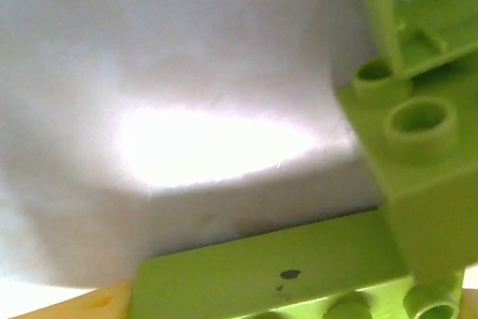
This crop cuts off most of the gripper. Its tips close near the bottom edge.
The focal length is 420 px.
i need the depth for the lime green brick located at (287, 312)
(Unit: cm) about 7.6 cm
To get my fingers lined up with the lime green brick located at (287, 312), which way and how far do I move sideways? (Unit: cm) left by 0.3 cm
